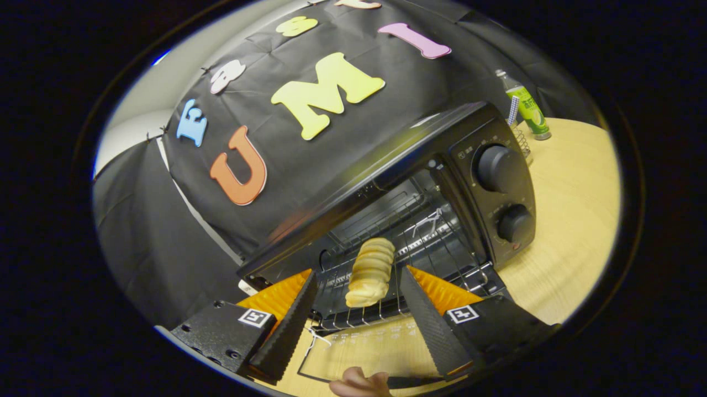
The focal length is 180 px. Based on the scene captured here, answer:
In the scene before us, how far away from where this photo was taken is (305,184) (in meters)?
0.56

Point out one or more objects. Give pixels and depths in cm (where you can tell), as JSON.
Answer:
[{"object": "small wire holder", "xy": [521, 140]}, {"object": "green bottle", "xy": [528, 107]}, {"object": "wire rack", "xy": [436, 237]}, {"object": "black toaster oven", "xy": [497, 166], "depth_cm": 7.8}]

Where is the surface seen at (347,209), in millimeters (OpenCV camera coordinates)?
(-6, 3, 114)

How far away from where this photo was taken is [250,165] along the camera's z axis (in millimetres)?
584

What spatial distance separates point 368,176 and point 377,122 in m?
0.45

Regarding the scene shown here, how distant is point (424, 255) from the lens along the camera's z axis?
212 millimetres

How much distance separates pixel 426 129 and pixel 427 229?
16.8cm

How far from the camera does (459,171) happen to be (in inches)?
3.71

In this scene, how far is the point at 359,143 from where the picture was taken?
19.58 inches

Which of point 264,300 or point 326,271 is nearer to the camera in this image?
point 264,300

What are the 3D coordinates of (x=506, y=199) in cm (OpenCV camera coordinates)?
(10.7, -0.5, 9.7)

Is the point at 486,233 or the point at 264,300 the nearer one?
the point at 264,300

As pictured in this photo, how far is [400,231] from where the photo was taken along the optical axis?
11.29 inches

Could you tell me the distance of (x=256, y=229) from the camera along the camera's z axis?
644mm

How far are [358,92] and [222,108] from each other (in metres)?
0.66

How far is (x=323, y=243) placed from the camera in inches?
13.31

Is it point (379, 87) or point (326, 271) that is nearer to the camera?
point (326, 271)

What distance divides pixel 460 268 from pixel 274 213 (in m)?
0.61
